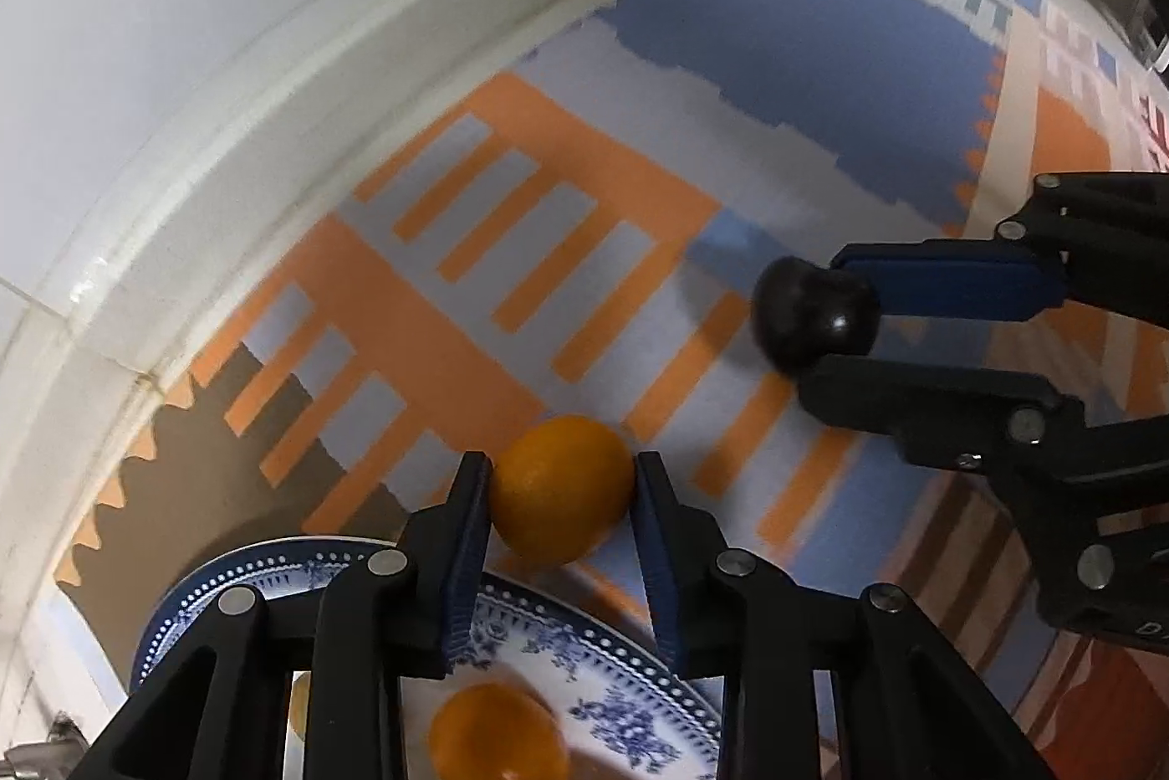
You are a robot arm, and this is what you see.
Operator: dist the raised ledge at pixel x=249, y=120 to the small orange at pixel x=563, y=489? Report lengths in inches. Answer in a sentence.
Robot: Taking depth into account, the raised ledge at pixel x=249, y=120 and the small orange at pixel x=563, y=489 are 6.3in apart.
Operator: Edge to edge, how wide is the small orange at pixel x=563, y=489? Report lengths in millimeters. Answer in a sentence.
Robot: The small orange at pixel x=563, y=489 is approximately 35mm in width.
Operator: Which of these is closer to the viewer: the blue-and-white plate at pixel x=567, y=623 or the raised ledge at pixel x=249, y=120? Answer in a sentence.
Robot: The blue-and-white plate at pixel x=567, y=623 and the raised ledge at pixel x=249, y=120 differ in depth, and the closer of them is the blue-and-white plate.
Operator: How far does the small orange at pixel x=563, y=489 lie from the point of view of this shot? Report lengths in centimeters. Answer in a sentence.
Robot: The camera sees the small orange at pixel x=563, y=489 at a depth of 10.5cm.
